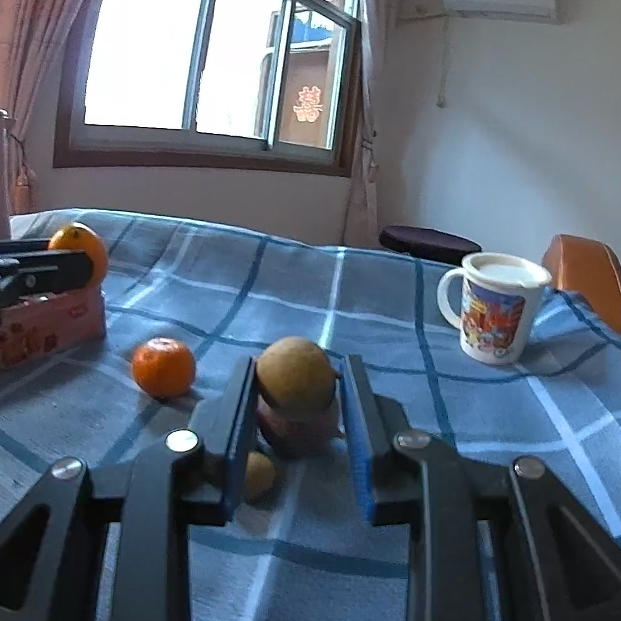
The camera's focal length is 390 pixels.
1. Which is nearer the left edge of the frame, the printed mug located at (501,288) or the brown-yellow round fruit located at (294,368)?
the brown-yellow round fruit
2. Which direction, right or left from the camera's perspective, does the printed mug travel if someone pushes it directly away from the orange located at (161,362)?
right
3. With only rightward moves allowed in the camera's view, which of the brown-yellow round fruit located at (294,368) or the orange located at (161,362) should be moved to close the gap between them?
the orange
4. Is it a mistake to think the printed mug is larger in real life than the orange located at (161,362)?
no
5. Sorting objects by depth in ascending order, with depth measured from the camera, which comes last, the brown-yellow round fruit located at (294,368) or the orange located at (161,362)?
the orange
